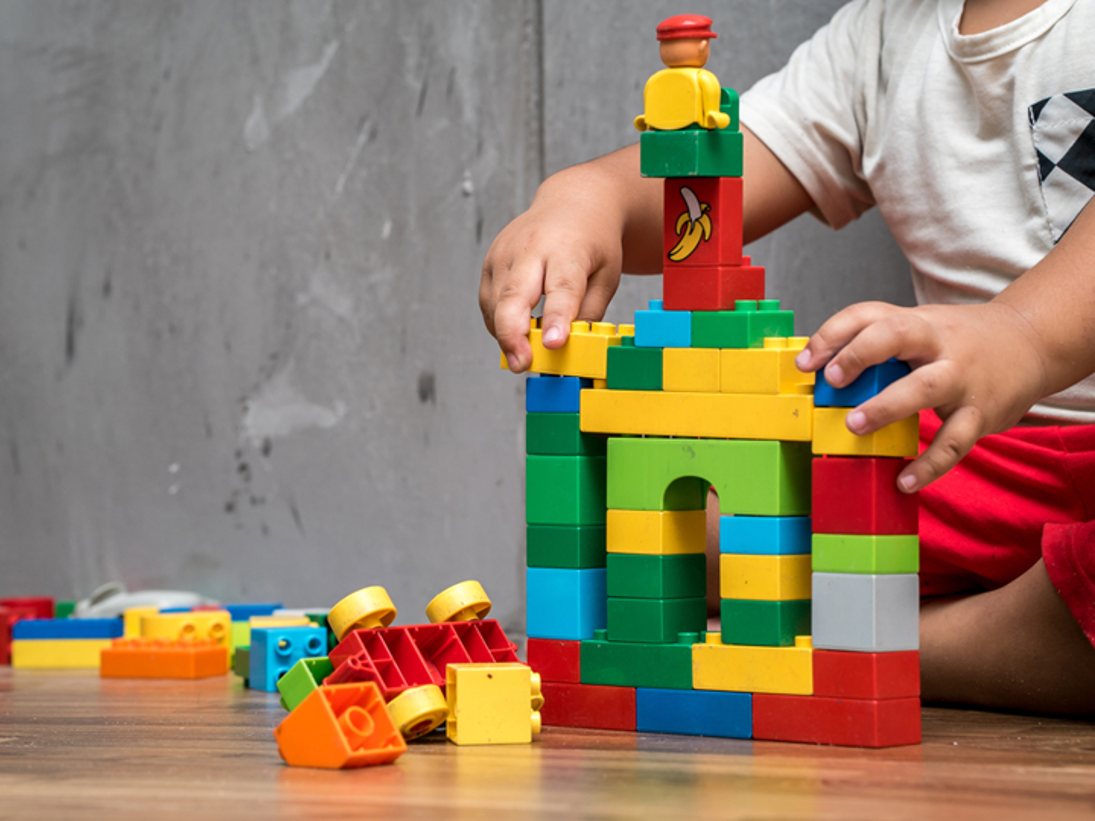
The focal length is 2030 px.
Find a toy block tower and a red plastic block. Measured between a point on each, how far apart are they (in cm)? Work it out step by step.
Toy block tower: at (733, 447), depth ~ 80.5 cm
Red plastic block: at (837, 719), depth ~ 79.0 cm
Gap in the image plane ~ 11.3 cm
Depth gap = 80.5 - 79.0 = 1.5 cm
Distance = sqrt(gap in the image plane**2 + depth gap**2) = sqrt(11.3**2 + 1.5**2) = 11.4 cm
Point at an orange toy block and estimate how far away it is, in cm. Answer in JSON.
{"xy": [163, 659], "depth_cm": 108.6}
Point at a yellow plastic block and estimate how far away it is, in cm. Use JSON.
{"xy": [697, 415], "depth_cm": 81.2}
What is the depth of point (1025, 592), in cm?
90.4
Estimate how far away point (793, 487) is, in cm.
80.5
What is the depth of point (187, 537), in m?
1.362
